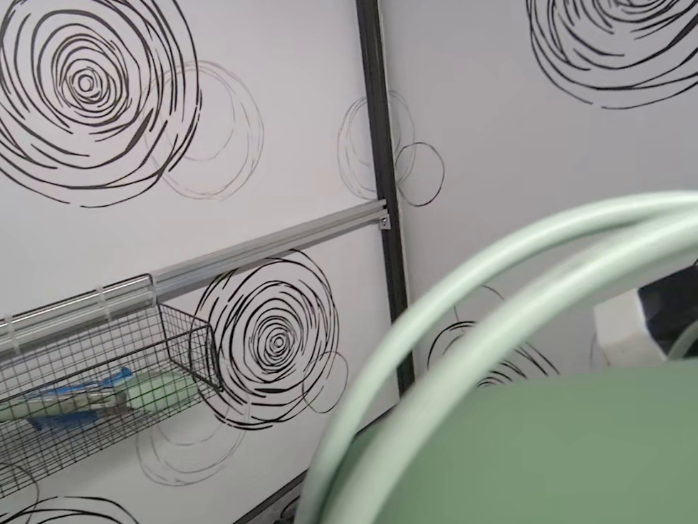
Please tell me the depth of point (205, 129) as seen from the camera. Answer in inches. Reply in plain English.
Relative to the camera, point (205, 129) sits at a depth of 28.6 in.
Could you estimate how far point (656, 177) is from the camera? Answer in inches. Reply in plain English.
From the viewpoint of this photo, point (656, 177) is 27.0 in away.
Say the depth of point (364, 32). Answer in inches. Reply in plain English.
From the viewpoint of this photo, point (364, 32) is 37.0 in away.
Find the depth of point (550, 128). Answer in inches. Reply in plain English.
The depth at point (550, 128) is 30.3 in.
Does the gap between the lens and point (165, 199) exceed 37 in? Answer yes or no.
no
How far back from the lens is point (540, 96)? Answer in inches. Reply in plain English.
The camera is separated from point (540, 96) by 30.2 in.
How far does point (263, 406) lie from the point of view of this shot? Answer in inches. Reply in plain English.
The depth at point (263, 406) is 33.3 in.
